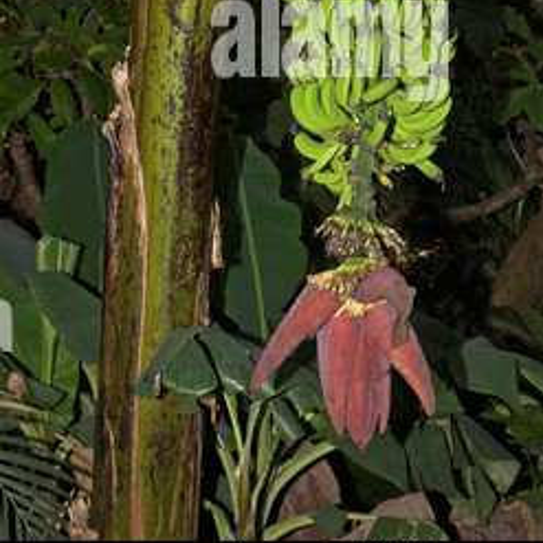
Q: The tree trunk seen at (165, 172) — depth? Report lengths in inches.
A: Roughly 121.2 in.
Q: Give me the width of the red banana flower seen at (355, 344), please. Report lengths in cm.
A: Roughly 26.7 cm.
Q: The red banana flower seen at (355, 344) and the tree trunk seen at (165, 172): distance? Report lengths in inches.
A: Roughly 28.7 in.
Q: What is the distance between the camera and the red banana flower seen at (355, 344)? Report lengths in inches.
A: Roughly 98.1 in.
